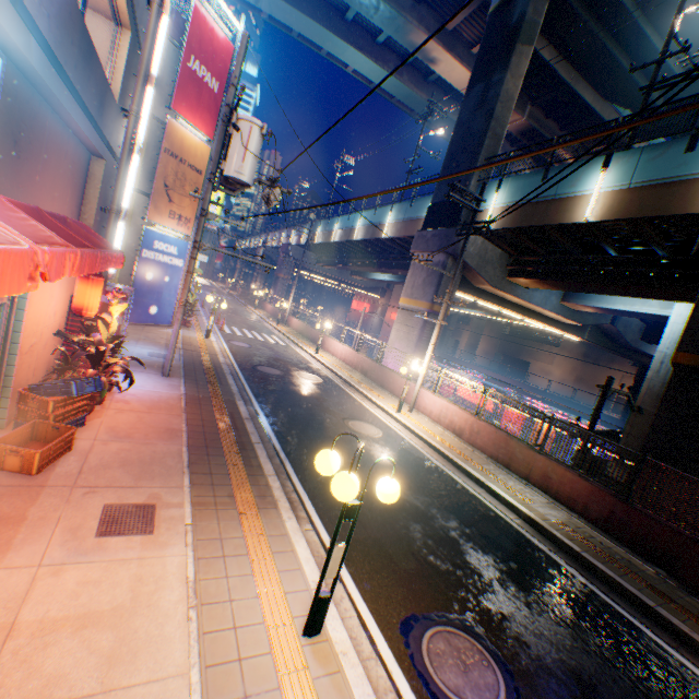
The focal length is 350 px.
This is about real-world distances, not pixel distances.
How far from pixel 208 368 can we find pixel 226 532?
8.67 metres

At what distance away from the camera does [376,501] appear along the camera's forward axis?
7.66 meters

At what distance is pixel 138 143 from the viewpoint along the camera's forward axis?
36.5 feet

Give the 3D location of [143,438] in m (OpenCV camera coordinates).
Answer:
(-4.13, 1.79, 7.01)

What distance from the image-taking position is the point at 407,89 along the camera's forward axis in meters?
30.4

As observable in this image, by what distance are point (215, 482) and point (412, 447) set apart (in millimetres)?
7126

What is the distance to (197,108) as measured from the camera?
15.6m

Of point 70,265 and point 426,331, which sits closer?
point 70,265

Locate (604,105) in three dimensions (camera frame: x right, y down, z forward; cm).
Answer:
(2107, -2017, 2888)

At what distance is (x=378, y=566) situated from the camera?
5.72 m

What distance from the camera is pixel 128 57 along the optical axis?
27.5 ft

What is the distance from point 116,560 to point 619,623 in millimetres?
8069

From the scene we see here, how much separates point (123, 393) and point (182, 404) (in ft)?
4.56

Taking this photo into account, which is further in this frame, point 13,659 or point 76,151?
point 76,151

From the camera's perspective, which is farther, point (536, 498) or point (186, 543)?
point (536, 498)

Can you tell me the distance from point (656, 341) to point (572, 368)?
27.8 metres

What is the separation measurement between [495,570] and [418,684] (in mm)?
3149

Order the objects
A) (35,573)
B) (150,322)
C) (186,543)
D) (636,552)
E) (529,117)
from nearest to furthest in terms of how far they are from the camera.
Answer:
1. (35,573)
2. (186,543)
3. (636,552)
4. (150,322)
5. (529,117)

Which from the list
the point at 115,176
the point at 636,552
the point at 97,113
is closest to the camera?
the point at 97,113

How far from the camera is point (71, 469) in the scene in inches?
218

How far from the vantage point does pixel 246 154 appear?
9453 mm

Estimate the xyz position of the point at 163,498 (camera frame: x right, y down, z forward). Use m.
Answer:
(-2.92, 2.34, 5.48)

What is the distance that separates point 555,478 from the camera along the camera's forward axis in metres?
10.2
